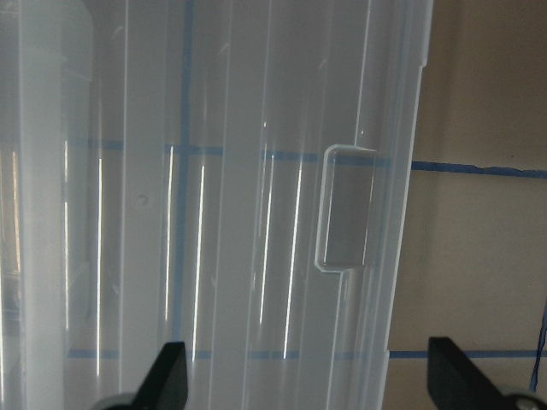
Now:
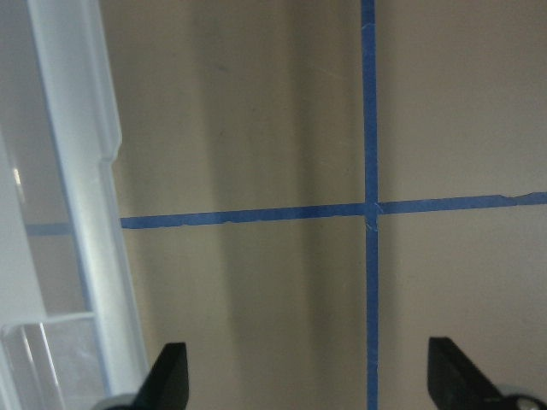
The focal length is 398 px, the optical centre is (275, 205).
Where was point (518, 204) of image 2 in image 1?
[484, 173]
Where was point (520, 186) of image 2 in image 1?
[487, 161]
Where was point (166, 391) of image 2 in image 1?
on the gripper
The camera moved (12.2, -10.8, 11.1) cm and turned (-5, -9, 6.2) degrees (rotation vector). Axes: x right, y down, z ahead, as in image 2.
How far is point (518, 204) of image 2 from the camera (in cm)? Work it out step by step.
In image 1: (484, 173)
Lens distortion: small
Corrected for the turn = (484, 173) rotated by (5, 9, -6.2) degrees = (568, 104)
Parallax in y = 104 − 204 = -100 px
Pixels from centre = 104 − 205 = -101 px
Depth = (focal length × move down − pixels from centre × move ahead) / parallax = (398 × (-10.8) − (-101) × 11.1) / (-100) = (-4298.4 − (-1121.1)) / (-100) = -3177.3 / (-100) = 31.8 cm
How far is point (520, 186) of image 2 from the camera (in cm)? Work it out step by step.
In image 1: (487, 161)
Lens distortion: small
Corrected for the turn = (487, 161) rotated by (5, 9, -6.2) degrees = (571, 90)
Parallax in y = 90 − 186 = -96 px
Pixels from centre = 90 − 205 = -115 px
Depth = (focal length × move down − pixels from centre × move ahead) / parallax = (398 × (-10.8) − (-115) × 11.1) / (-96) = (-4298.4 − (-1276.5)) / (-96) = -3021.9 / (-96) = 31.5 cm
